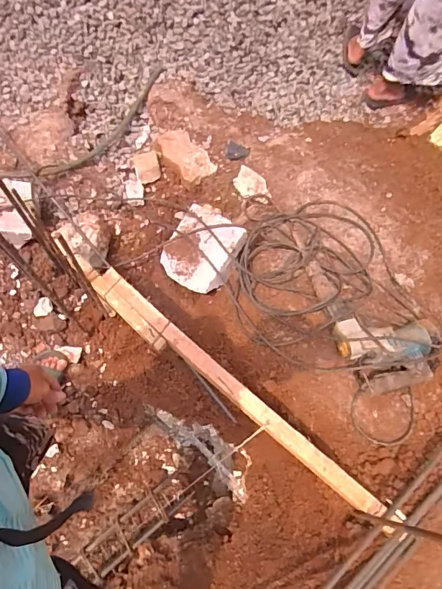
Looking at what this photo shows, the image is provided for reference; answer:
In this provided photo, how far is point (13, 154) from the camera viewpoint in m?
1.253

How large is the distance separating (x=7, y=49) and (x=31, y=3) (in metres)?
0.161

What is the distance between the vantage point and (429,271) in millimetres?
1258

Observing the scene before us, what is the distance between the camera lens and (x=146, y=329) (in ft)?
3.186

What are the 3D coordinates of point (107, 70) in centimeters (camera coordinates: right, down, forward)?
(-39.1, -71.6, 141.4)

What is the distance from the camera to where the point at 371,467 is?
0.942 meters

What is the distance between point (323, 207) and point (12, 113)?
1.008 metres

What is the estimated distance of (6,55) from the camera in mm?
1335

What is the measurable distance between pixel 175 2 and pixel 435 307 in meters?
1.306

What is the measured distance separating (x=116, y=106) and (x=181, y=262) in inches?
24.14

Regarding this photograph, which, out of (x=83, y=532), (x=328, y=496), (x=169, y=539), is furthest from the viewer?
(x=83, y=532)

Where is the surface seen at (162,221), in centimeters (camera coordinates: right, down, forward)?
(-19.8, -21.0, 132.0)

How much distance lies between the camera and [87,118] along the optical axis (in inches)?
54.46

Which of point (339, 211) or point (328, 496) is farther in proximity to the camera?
point (339, 211)

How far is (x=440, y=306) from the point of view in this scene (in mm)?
1231

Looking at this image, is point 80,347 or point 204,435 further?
point 204,435

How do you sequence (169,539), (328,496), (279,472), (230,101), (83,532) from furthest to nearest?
(230,101), (83,532), (169,539), (279,472), (328,496)

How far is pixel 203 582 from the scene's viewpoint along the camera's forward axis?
1.027 m

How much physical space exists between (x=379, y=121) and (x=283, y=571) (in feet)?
5.263

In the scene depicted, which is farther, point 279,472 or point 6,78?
point 6,78

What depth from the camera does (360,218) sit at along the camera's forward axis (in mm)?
1310

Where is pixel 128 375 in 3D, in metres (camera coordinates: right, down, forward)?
(-0.307, 0.274, 1.272)

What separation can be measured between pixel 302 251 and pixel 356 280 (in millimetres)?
171
